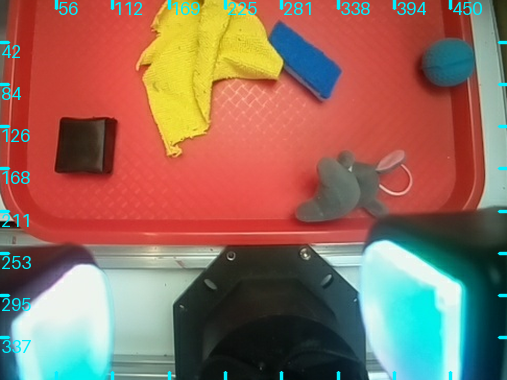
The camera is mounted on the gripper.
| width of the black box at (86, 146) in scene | 4cm |
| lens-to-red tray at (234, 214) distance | 29cm |
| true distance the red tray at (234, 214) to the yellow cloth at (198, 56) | 13cm |
